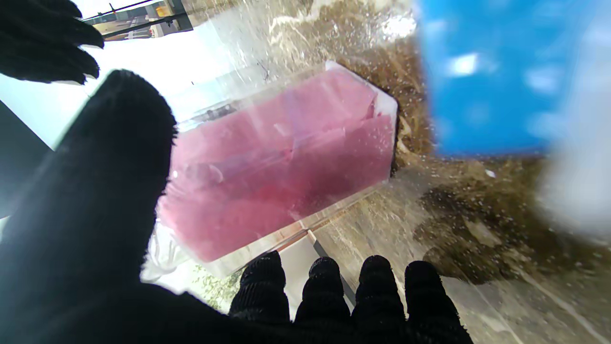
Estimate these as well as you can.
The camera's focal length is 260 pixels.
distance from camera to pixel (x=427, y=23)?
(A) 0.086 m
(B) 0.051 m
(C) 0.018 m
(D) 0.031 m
A

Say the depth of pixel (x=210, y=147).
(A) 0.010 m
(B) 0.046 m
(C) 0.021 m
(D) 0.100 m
D

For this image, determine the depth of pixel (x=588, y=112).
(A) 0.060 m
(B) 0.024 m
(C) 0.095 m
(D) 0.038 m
A

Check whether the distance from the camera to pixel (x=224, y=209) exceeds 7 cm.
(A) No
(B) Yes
B

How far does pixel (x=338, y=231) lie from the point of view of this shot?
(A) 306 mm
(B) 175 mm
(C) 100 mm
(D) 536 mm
A

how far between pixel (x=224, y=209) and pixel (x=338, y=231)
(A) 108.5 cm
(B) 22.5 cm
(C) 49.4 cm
B

